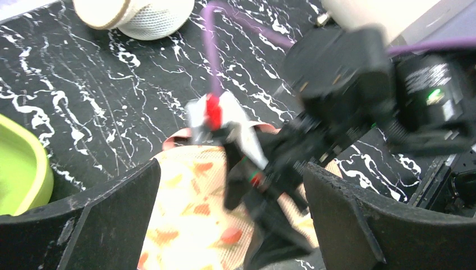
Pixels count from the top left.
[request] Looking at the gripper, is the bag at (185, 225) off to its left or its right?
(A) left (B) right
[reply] (A) left
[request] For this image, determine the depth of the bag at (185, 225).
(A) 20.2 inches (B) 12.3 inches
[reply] (B) 12.3 inches
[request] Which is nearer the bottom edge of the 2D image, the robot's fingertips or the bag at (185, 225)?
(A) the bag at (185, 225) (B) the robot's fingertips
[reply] (A) the bag at (185, 225)
